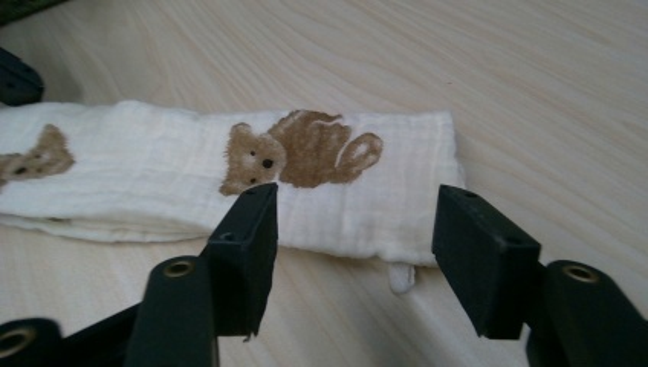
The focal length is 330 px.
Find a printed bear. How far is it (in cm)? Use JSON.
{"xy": [304, 150], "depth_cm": 16.3}
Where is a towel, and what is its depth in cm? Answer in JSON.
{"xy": [132, 172], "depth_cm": 16.9}
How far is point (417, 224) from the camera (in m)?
0.130
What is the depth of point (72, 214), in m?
0.160
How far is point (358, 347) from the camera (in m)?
0.125
